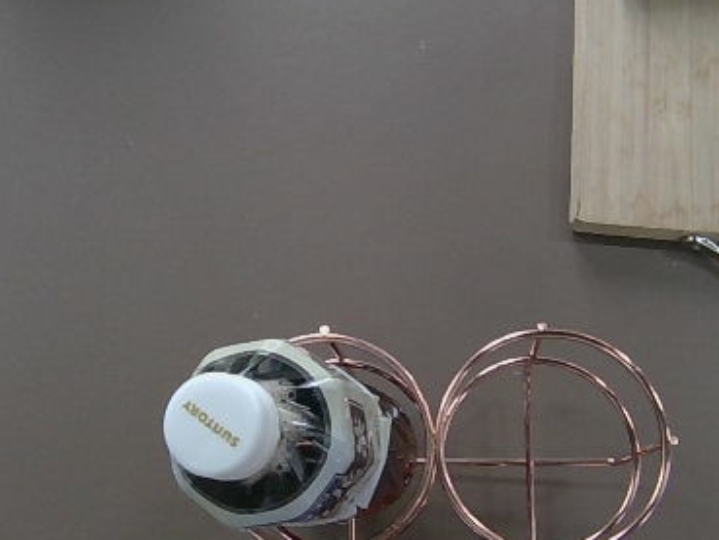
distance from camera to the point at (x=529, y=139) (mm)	525
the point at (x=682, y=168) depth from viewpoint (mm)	503
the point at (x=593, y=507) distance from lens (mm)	459
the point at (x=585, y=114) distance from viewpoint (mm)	516
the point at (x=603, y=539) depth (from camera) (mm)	453
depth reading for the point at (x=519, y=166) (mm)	519
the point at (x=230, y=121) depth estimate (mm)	527
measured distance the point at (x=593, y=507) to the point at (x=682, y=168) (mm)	191
